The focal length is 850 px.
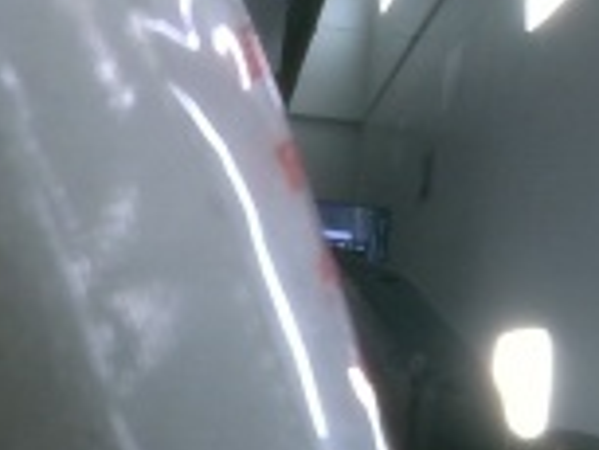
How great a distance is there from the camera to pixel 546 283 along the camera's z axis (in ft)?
10.75

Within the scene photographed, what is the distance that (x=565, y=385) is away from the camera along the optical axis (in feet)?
10.22

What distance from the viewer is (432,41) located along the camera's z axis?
3.94 m

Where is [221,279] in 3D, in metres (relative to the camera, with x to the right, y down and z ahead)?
(-0.006, 0.004, 0.061)

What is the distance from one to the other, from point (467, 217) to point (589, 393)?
3.013ft

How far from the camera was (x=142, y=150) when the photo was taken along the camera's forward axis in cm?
5.9

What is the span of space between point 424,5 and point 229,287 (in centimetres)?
397.1

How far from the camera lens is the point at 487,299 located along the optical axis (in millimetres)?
3516

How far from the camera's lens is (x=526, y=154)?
3459 millimetres

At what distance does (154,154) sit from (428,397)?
0.125ft

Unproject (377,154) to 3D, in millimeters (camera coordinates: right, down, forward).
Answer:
(332, -315, 4014)

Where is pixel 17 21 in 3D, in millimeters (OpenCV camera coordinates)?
(-19, -14, 55)

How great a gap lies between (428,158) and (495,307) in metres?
0.80

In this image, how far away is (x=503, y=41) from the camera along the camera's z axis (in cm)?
367.6

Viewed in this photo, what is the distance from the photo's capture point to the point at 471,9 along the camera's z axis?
3.88m

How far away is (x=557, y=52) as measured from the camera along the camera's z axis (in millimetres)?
3408
